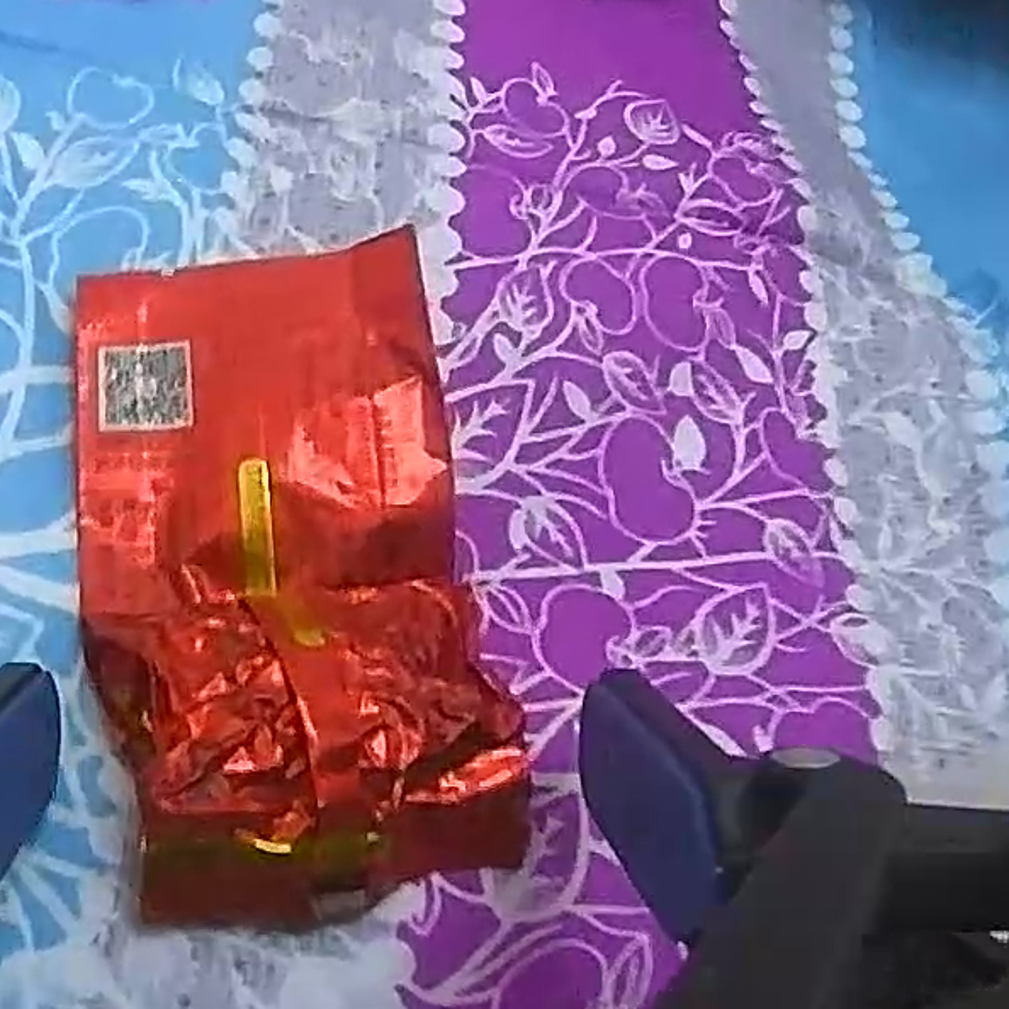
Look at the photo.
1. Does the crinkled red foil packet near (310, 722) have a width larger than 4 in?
no
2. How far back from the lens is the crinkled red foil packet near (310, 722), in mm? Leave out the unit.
152
